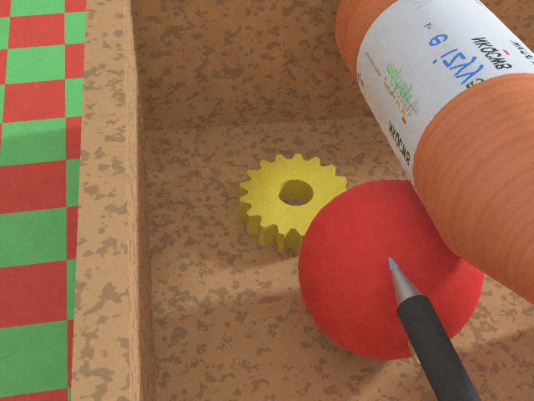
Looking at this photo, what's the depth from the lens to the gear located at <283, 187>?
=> 37.1 centimetres, roughly.
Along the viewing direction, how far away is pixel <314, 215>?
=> Roughly 35.5 centimetres from the viewpoint.
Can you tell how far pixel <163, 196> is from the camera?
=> Approximately 37.8 centimetres.
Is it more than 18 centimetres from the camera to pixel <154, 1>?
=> yes
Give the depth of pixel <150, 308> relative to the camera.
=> Somewhere near 31.4 centimetres.
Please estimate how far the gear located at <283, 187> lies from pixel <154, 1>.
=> I get 10.2 centimetres.
